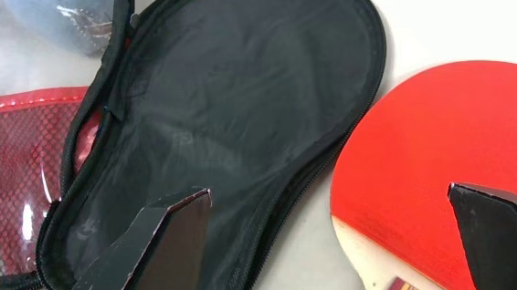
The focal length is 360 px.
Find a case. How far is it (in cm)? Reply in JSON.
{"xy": [232, 88], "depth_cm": 23.9}
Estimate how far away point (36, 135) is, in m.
0.231
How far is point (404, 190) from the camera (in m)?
0.195
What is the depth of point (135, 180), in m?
0.217
